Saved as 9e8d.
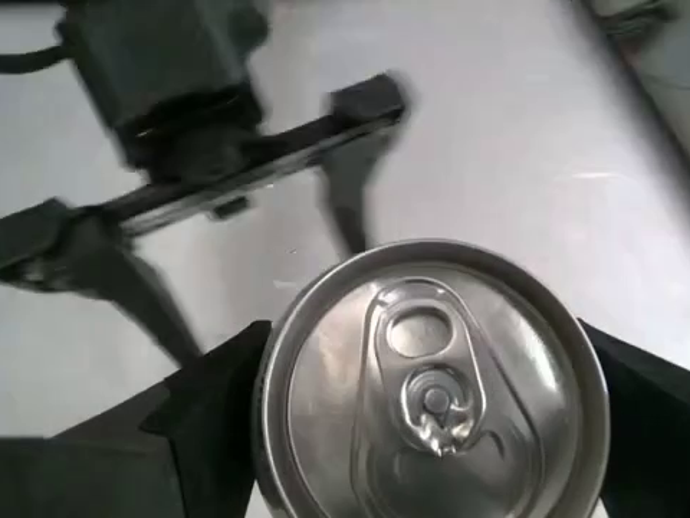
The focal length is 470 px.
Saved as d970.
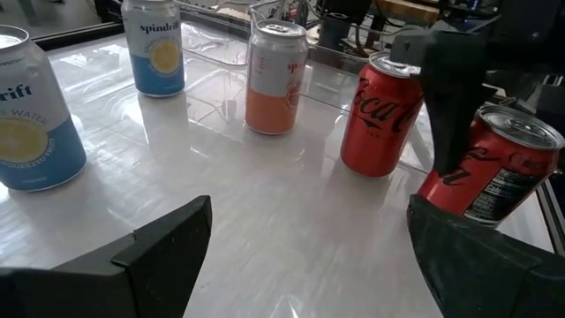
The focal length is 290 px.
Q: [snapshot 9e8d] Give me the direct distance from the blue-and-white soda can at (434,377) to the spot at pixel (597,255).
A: Around 321 millimeters, point to point.
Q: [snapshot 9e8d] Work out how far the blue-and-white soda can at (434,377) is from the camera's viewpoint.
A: The blue-and-white soda can at (434,377) sits about 85 millimeters away.
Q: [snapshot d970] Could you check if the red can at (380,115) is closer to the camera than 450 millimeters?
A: yes
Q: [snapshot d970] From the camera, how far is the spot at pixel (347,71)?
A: Around 565 millimeters.
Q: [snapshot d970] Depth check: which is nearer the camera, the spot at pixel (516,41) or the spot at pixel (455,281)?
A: Looks like the spot at pixel (455,281).
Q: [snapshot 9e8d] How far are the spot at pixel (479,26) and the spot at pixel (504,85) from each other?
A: About 97 millimeters.
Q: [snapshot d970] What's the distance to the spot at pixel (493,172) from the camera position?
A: The depth is 202 millimeters.
